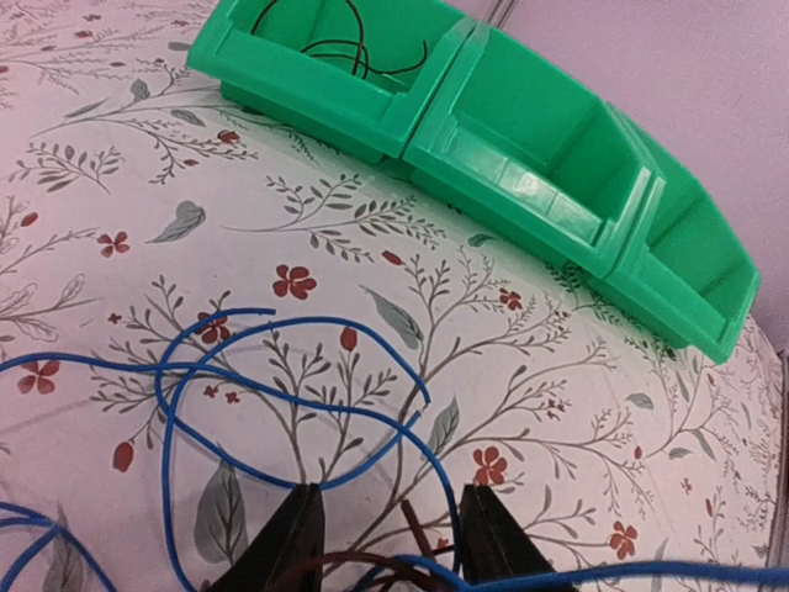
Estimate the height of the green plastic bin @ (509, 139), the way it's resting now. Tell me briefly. The green plastic bin @ (509, 139) stands 78 millimeters high.
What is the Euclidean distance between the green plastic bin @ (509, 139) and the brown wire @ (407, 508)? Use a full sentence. The distance of the green plastic bin @ (509, 139) from the brown wire @ (407, 508) is about 301 millimeters.
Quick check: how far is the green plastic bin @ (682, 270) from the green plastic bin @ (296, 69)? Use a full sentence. A straight line from the green plastic bin @ (682, 270) to the green plastic bin @ (296, 69) would be 298 millimeters long.
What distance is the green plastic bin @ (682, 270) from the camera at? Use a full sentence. The green plastic bin @ (682, 270) has a depth from the camera of 270 millimeters.
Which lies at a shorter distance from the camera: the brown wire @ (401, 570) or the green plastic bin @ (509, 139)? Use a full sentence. In the depth comparison of the brown wire @ (401, 570) and the green plastic bin @ (509, 139), the closer one is the brown wire.
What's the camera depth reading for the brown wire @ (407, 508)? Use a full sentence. The distance between the lens and the brown wire @ (407, 508) is 114 millimeters.
